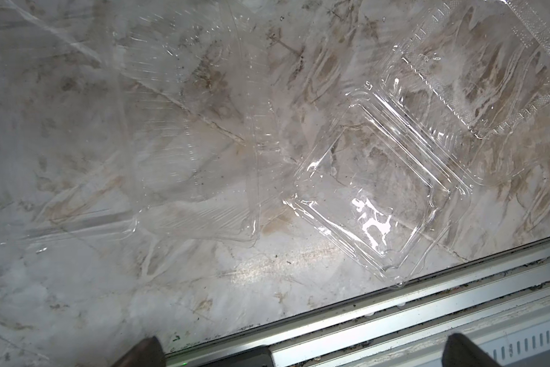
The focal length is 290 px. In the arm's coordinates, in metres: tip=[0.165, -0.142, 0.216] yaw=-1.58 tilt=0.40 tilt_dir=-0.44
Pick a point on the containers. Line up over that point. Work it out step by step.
Containers: pixel (476, 68)
Going straight down, the gripper lands at: (271, 216)
Offset right in the picture ≈ 0.225 m
Offset up in the picture ≈ 0.146 m
Picture right, in the arm's axes = (cos(yaw), sin(yaw)) = (cos(-1.58), sin(-1.58)) = (-0.009, -1.000)
Picture up, in the arm's axes = (-sin(yaw), cos(yaw)) = (1.000, -0.009)
Move = offset right × picture right + offset up × picture up = 0.225 × (-0.009, -1.000) + 0.146 × (1.000, -0.009) = (0.144, -0.226) m
Target = tip + move = (0.165, -0.142) + (0.144, -0.226) = (0.309, -0.368) m
Length of the move = √(0.144² + (-0.226)²) = 0.268 m
Lined up already (within 0.02 m)? 0.268 ≥ 0.02, so no
